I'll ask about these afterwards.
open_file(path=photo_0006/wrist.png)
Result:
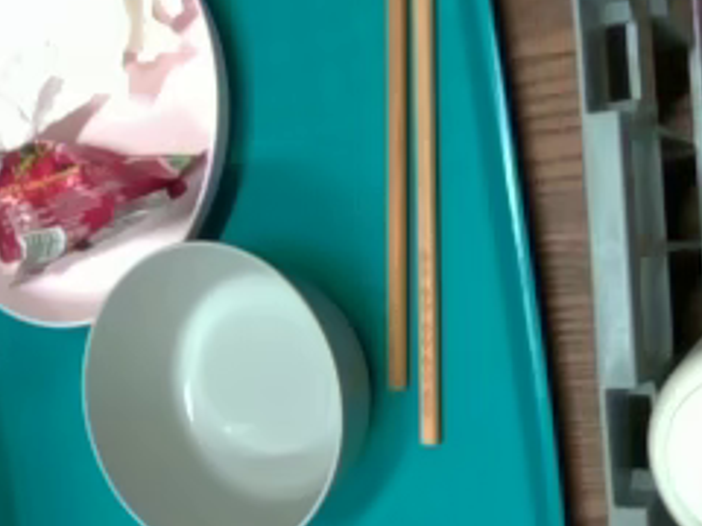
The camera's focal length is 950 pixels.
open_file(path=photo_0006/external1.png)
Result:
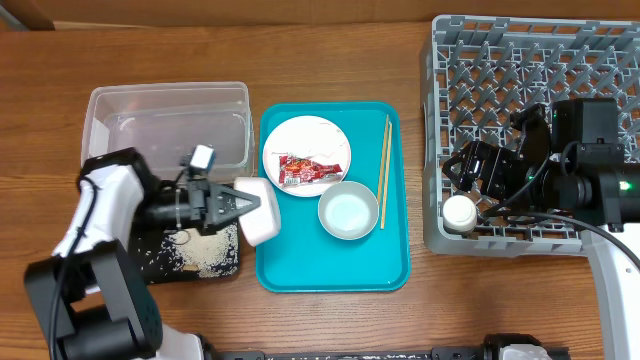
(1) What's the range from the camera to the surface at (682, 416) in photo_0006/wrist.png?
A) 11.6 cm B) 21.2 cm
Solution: B
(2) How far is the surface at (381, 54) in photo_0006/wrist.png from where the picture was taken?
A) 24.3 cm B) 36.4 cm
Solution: B
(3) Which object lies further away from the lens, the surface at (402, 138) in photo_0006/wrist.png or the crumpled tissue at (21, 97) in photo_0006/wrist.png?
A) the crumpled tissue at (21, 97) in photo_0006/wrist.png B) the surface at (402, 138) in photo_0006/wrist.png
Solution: A
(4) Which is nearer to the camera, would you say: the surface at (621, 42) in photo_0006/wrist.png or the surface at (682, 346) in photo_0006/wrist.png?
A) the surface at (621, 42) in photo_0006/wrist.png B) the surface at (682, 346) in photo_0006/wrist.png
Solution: A
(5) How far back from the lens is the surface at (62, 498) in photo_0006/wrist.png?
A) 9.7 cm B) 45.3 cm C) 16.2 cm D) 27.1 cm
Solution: B
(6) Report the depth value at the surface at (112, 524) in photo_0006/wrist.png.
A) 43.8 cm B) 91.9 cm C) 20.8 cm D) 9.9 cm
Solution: A
